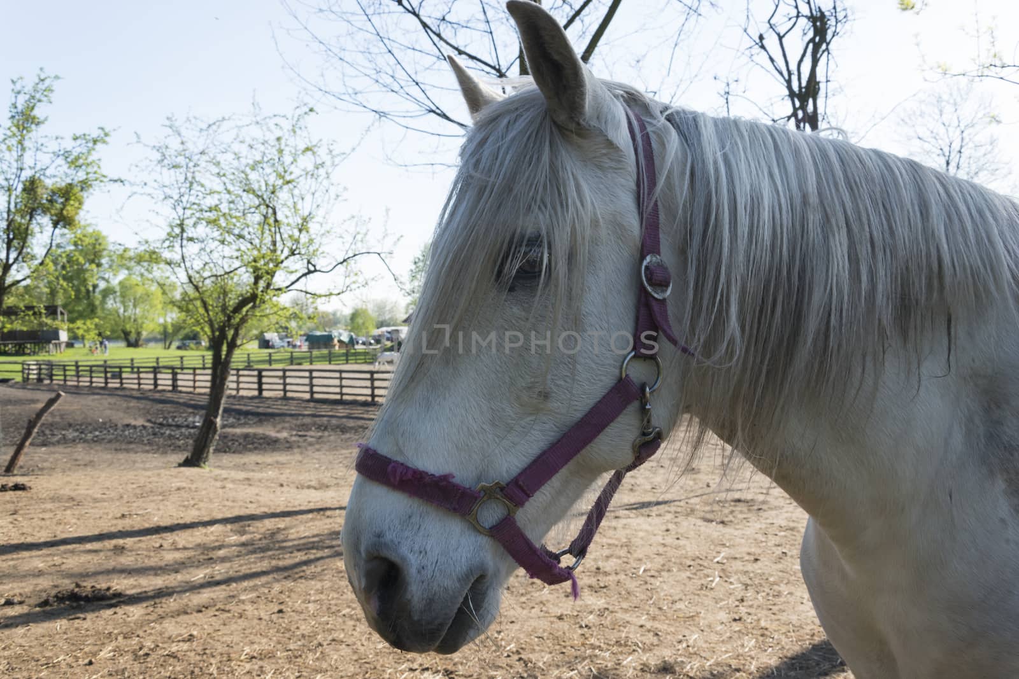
The distance between the lens and the halter buckle @ (646,422) is 68.3cm.
The purple halter @ (575,433) appears at a camera distance of 67.1cm.
The depth of the spot at pixel (444,490) is 64.9cm.
